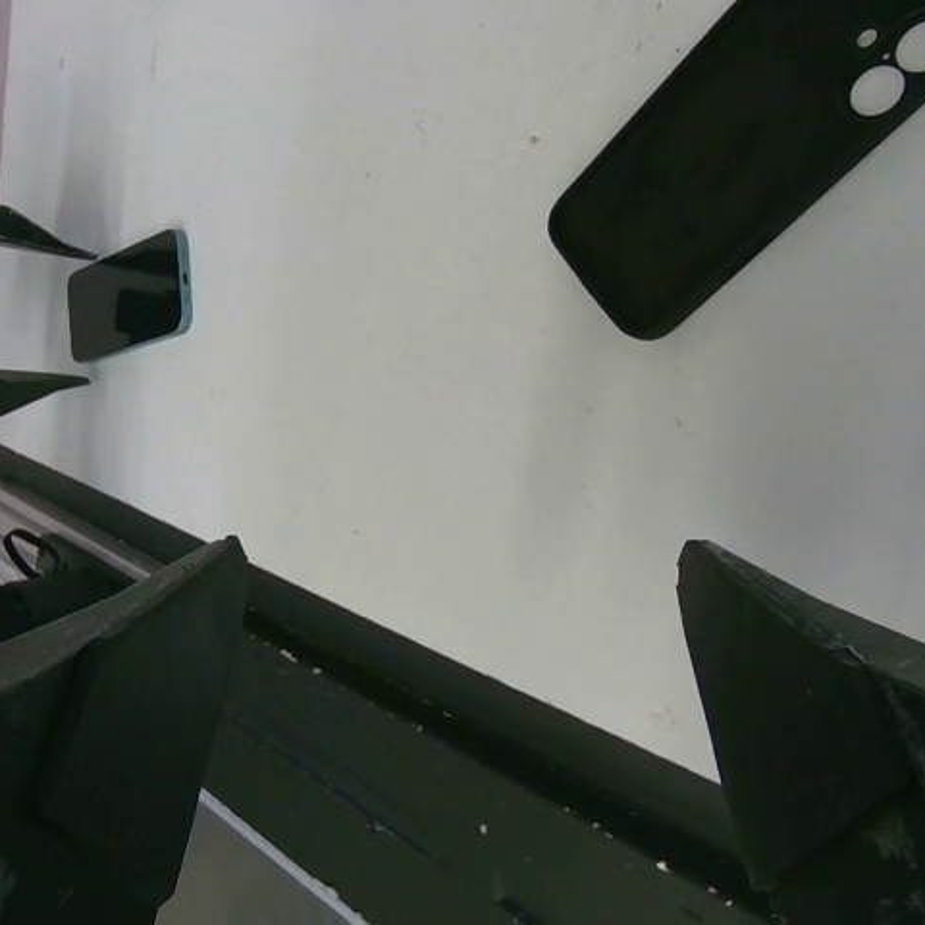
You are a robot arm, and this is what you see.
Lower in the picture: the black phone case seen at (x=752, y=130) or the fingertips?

the fingertips

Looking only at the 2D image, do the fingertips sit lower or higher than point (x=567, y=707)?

higher

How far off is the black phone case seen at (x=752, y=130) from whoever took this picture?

about 0.275 metres

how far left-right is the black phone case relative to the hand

0.106 metres right

